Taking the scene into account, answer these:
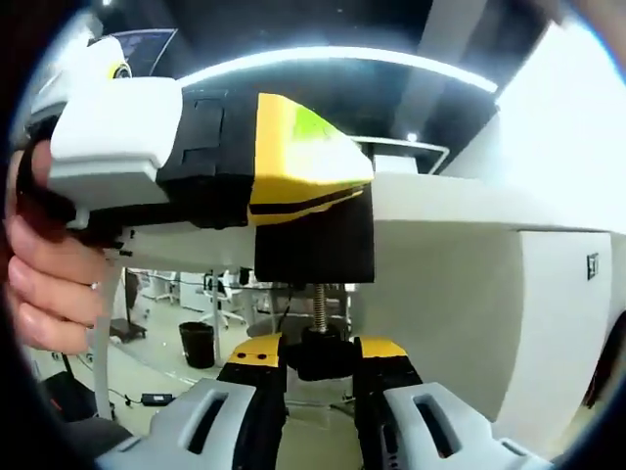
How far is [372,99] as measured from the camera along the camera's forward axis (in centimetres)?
235.8

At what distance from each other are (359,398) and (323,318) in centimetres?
4.5

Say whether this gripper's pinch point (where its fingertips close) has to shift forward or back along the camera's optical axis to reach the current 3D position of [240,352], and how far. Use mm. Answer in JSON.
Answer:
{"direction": "back", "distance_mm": 50}

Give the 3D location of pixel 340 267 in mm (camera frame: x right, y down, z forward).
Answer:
(7, 12, 81)

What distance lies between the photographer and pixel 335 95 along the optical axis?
2.334 m

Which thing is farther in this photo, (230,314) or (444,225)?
(230,314)

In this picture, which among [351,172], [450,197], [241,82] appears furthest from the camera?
[241,82]

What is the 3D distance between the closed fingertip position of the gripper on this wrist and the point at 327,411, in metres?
0.986

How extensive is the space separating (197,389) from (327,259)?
0.072m

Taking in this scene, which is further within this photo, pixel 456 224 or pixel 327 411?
pixel 327 411

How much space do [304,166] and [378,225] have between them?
55 millimetres

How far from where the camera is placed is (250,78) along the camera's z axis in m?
1.936

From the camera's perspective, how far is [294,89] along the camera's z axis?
2.206m

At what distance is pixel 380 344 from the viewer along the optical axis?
87mm

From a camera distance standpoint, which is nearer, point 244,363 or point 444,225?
point 244,363

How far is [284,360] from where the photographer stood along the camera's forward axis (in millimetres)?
87

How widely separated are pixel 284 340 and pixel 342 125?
3.380 m

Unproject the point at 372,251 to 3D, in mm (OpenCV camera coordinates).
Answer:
(20, 6, 82)

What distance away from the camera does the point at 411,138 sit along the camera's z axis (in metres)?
3.085

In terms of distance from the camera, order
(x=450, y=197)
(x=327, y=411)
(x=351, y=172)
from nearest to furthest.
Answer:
(x=351, y=172)
(x=450, y=197)
(x=327, y=411)

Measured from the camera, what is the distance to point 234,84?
198.3 cm

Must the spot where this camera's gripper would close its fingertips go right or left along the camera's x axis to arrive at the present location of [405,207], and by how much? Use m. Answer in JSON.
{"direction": "right", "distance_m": 0.026}

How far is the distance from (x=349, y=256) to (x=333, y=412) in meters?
1.047

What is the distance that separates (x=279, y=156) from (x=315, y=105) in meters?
3.083

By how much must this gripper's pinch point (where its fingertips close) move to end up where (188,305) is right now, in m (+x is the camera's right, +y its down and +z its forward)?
(-2.006, 0.964, 2.338)

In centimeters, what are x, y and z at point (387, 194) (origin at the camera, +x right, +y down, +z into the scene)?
(2.9, -1.9, 8.9)

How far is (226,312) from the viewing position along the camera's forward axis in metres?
2.380
